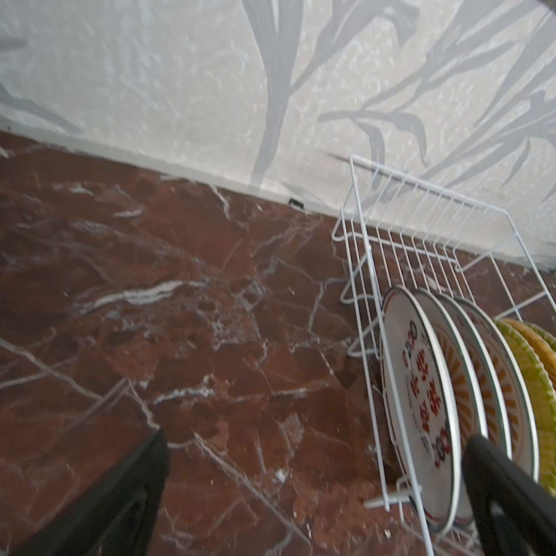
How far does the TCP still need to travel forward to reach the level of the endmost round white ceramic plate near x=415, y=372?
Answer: 166mm from the fingertips.
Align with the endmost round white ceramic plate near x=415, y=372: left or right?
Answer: The endmost round white ceramic plate near x=415, y=372? right.
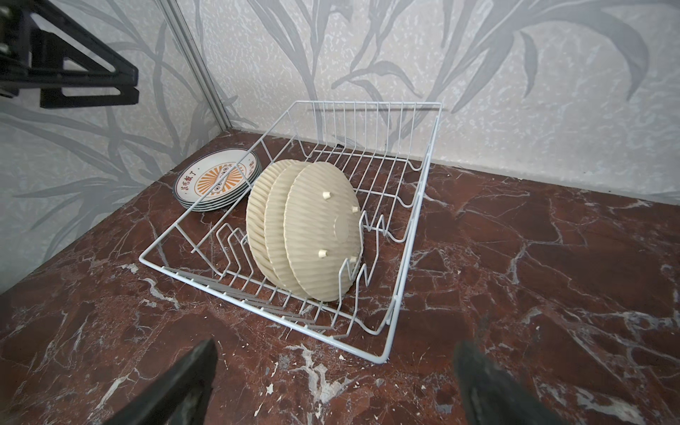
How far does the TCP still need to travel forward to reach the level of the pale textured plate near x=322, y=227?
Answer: 202mm from the fingertips.
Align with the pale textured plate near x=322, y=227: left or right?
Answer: The pale textured plate near x=322, y=227? left.
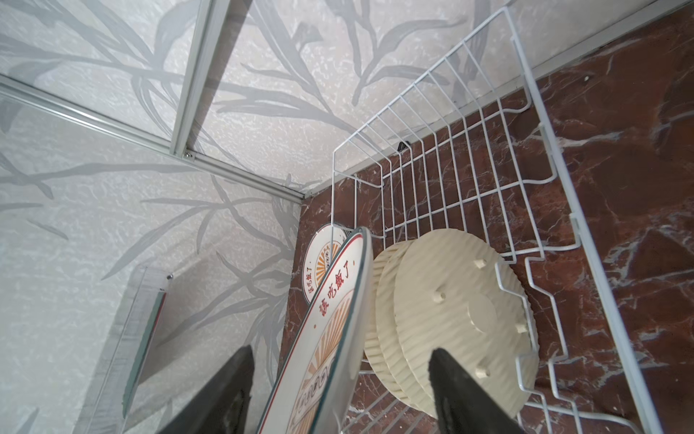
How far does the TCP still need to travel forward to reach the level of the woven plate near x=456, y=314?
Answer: 105mm from the fingertips.
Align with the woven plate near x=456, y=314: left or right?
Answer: The woven plate near x=456, y=314? right.
